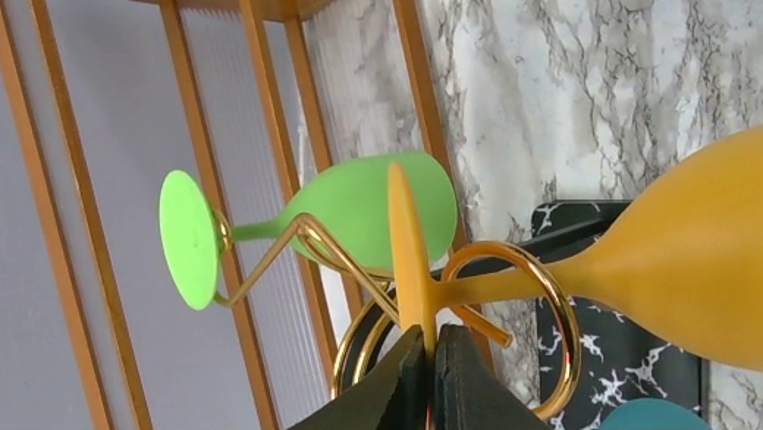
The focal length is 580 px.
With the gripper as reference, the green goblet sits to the left.
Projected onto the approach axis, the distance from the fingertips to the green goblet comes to 17.6 cm.
